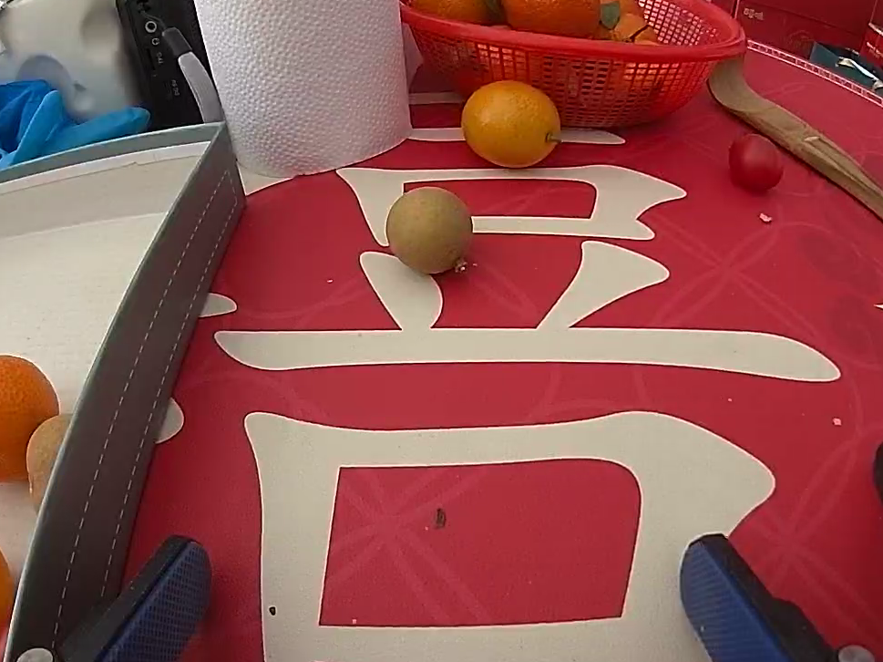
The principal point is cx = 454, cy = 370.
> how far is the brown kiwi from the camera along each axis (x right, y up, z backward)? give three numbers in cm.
(-0.4, 4.2, -15.0)
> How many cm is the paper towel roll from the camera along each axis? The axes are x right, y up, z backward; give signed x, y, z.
(-5.0, 11.7, -16.3)
